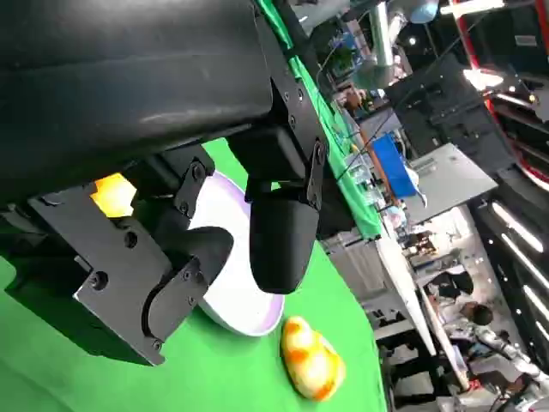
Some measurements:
Question: closest to cam between the spot at (404,360) and the plate seen at (225,284)?
Answer: The plate seen at (225,284) is in front.

Question: Tell me how far into the scene the spot at (482,233) sits, measured from the camera. In m, please.
Answer: Approximately 5.3 meters.

Question: What's the camera depth reading for the spot at (12,304) (m)?
Answer: About 0.2 meters from the camera.

Question: What's the z-distance of the spot at (335,340) from the camera (m)?
Answer: 0.6 meters, roughly.

Question: Find the real distance, not the image one, between the plate seen at (225,284) and the spot at (335,340). In m, please.
Answer: They're about 0.3 meters apart.

Question: If I'm looking through this camera, how far away is the spot at (479,112) (m)?
Answer: I'd say 2.2 meters.

Question: The spot at (529,184) — depth (m)?
Answer: Approximately 5.3 meters.

